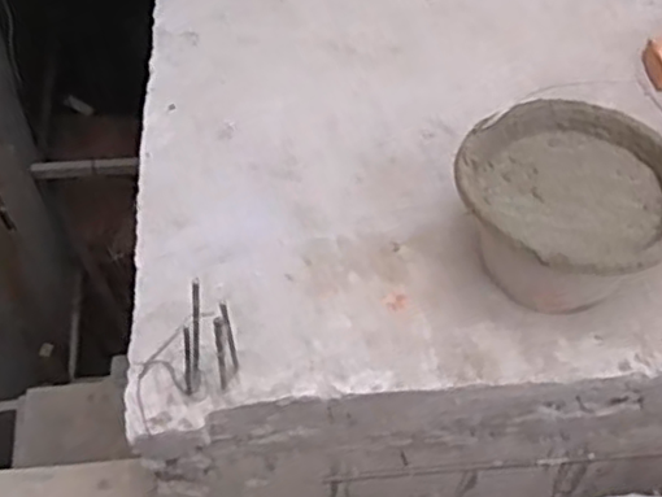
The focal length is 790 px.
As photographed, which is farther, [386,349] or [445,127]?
[445,127]

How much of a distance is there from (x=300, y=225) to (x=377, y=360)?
0.227 meters

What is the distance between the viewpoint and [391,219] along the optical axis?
105.1 centimetres

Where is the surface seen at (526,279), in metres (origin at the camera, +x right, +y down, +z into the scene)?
(0.237, 0.037, 0.980)

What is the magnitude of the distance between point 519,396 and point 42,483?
74.3 cm

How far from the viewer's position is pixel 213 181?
43.63 inches

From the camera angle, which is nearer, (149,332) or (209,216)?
(149,332)

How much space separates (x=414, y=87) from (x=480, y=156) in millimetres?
315

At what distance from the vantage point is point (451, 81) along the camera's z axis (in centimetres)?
122.3

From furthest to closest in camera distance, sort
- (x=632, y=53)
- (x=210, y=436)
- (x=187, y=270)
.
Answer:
(x=632, y=53) → (x=187, y=270) → (x=210, y=436)

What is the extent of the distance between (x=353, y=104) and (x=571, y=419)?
0.535m

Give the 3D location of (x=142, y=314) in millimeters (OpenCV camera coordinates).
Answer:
(-238, 83, 989)

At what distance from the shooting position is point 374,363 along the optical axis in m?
0.920

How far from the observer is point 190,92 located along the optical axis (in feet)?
3.993

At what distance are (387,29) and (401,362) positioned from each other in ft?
2.038

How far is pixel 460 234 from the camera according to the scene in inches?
40.29

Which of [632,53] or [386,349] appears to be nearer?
[386,349]

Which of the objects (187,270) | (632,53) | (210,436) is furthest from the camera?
(632,53)

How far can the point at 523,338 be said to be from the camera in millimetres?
951

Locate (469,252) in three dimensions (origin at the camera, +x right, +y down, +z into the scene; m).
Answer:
(0.173, 0.004, 1.007)

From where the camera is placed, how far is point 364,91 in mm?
1207

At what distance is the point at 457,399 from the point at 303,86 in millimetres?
548

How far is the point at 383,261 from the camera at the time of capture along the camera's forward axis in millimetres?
1007
